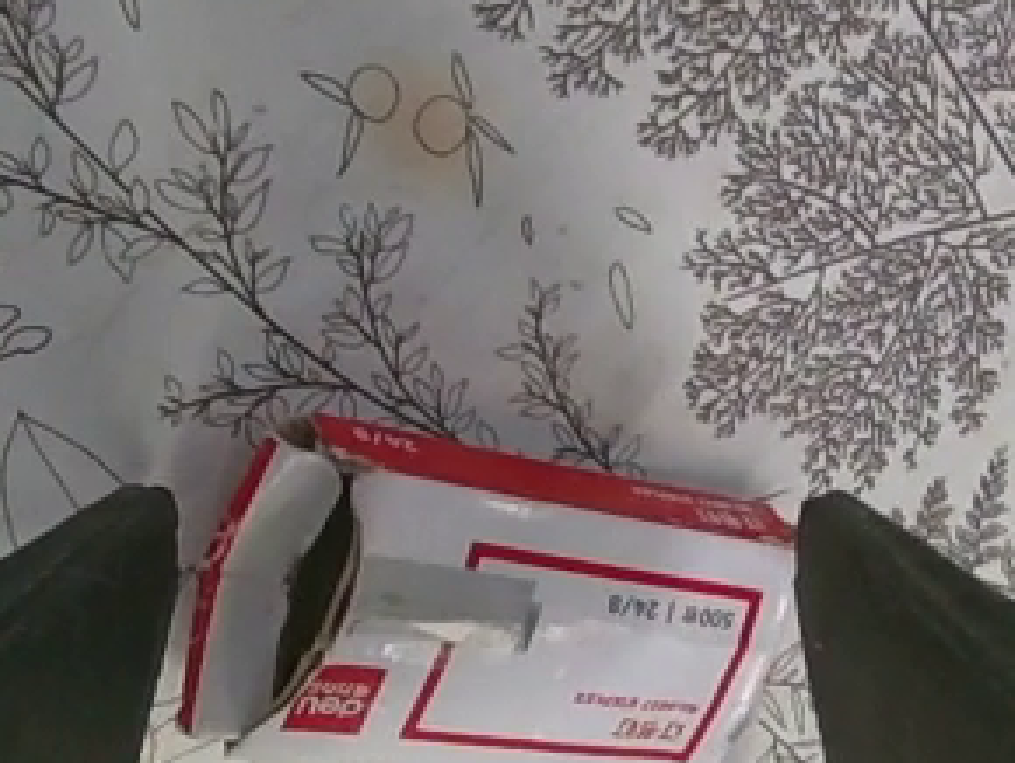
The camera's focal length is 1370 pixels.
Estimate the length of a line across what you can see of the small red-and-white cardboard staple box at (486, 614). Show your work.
Actual size ≈ 7.2 cm
Endpoints: (202, 576), (774, 654)
Size in the image = √((774 − 202)² + (654 − 576)²) = 577 px
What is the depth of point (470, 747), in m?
0.163
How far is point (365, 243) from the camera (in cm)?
15.6
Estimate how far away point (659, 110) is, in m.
0.166
